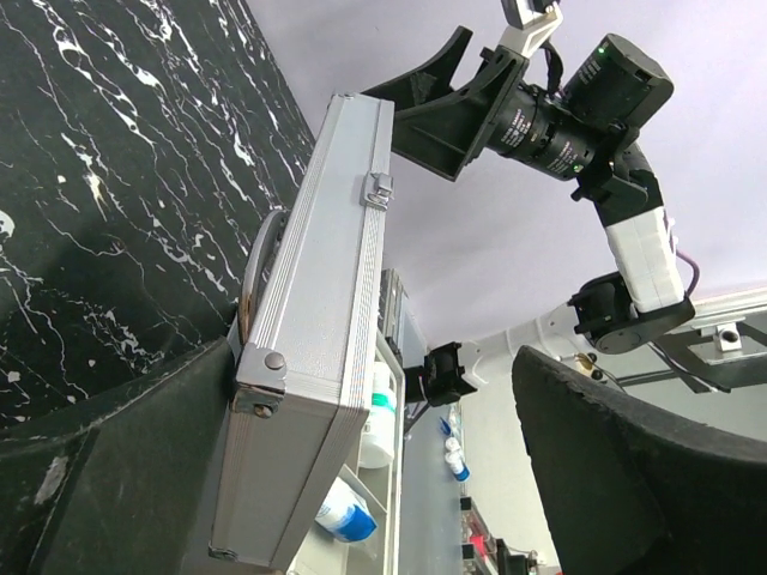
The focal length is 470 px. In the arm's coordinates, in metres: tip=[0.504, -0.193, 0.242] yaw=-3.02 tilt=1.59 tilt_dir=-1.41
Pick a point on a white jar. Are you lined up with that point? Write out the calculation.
White jar: at (376, 443)
Where the gripper would land if it went straight down: (355, 353)
Error right in the picture ≈ 0.246 m
Error up in the picture ≈ 0.091 m (measured parallel to the ground, though from here the point appears below the landing spot)
Picture right, in the arm's axes = (cos(yaw), sin(yaw)) = (cos(-3.02), sin(-3.02)) = (-0.993, -0.121)
Picture up, in the arm's axes = (-sin(yaw), cos(yaw)) = (0.121, -0.993)
Move = error right * picture right + error up * picture up = 0.246 * (-0.993, -0.121) + 0.091 * (0.121, -0.993) = (-0.233, -0.120) m
Goal = tip + move = (0.504, -0.193) + (-0.233, -0.120) = (0.271, -0.313) m
Distance to move = sqrt((-0.233)^2 + (-0.120)^2) = 0.262 m
Lined up (within 0.02 m)? 0.262 >= 0.02, so no
